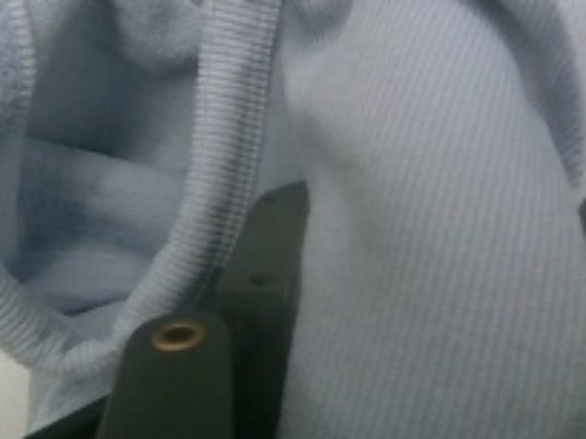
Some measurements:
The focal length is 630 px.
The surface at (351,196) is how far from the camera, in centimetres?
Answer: Roughly 9 cm.
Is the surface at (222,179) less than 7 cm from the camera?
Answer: Nope
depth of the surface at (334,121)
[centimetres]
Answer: It's roughly 9 cm from the lens.
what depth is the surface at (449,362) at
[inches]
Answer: About 3 in.
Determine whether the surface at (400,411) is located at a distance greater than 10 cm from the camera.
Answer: Nope
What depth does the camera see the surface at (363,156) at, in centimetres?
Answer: Close to 9 cm.
